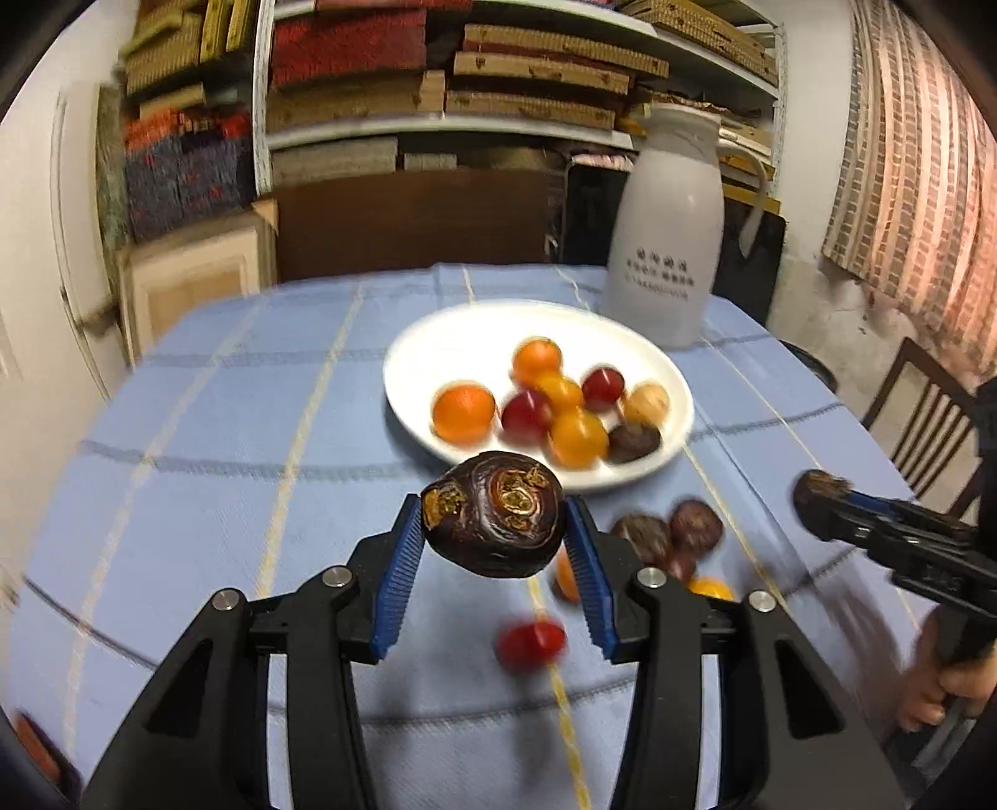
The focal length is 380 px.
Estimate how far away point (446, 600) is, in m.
0.19
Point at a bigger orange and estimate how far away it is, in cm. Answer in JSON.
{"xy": [465, 406], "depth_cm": 25.5}
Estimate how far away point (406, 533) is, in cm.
9.8
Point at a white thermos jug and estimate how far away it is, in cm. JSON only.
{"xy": [670, 220], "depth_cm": 35.4}
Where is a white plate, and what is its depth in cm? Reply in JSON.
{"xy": [468, 341], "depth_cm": 38.4}
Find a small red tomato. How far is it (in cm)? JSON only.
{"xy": [531, 645], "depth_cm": 15.2}
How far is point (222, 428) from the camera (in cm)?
28.1
